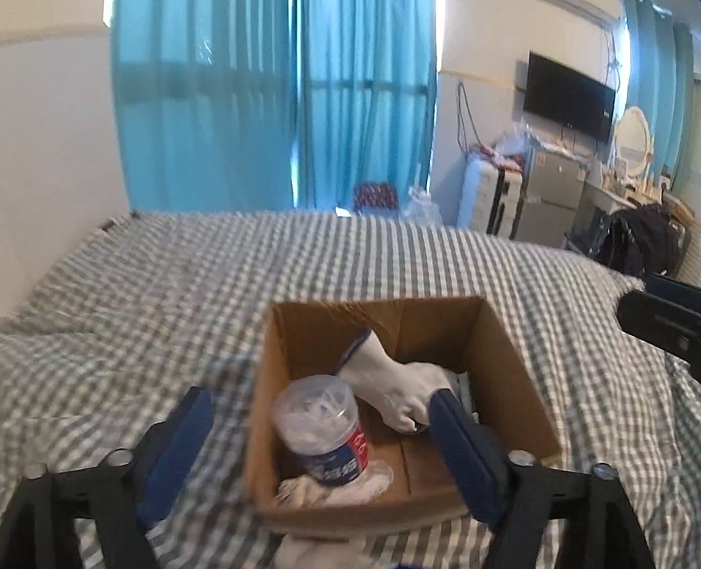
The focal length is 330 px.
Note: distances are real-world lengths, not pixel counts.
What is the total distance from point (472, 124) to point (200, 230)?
6.163ft

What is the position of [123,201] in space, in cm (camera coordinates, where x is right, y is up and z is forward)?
(-51.6, 20.2, 60.5)

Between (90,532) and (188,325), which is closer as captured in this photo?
(90,532)

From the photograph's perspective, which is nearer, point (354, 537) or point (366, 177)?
point (354, 537)

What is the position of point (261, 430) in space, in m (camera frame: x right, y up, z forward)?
(-0.056, -0.094, 0.190)

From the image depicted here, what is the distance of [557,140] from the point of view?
67.22 inches

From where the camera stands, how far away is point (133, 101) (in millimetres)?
625

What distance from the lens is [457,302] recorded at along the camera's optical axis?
0.31 meters

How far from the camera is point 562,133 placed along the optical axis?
65.86 inches

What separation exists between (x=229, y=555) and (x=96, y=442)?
0.562ft

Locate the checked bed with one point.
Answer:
(146, 303)

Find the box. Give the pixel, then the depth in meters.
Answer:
(502,361), 0.268 meters

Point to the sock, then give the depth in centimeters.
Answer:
(396, 382), 27.2 centimeters

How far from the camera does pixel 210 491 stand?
0.21 metres

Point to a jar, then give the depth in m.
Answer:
[324,430], 0.213 m

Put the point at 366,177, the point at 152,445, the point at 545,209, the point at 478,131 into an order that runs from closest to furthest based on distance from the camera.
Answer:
the point at 152,445
the point at 545,209
the point at 478,131
the point at 366,177

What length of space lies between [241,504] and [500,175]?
180.0 centimetres

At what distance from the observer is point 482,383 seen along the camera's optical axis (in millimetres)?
297

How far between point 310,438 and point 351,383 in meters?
0.08

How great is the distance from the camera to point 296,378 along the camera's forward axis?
332mm

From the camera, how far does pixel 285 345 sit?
0.31 meters
